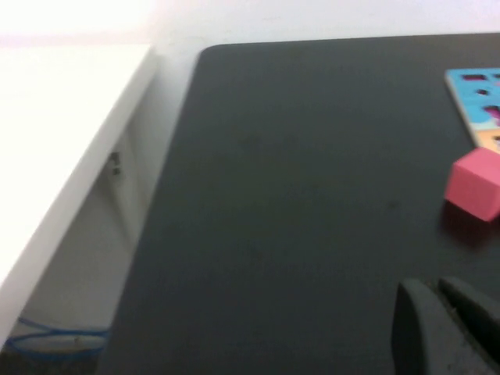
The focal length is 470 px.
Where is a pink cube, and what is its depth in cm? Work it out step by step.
Position in the image: (473, 189)
Edges: (472, 151), (472, 214)
Size in the image = 214 - 151 = 63 px
Actual size: about 4.8 cm
Distance = focal length * actual size / size in the image = 470 * 4.8 / 63 = 35.8 cm
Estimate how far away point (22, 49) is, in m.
0.65
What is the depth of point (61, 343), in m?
1.05
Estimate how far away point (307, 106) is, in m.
0.50
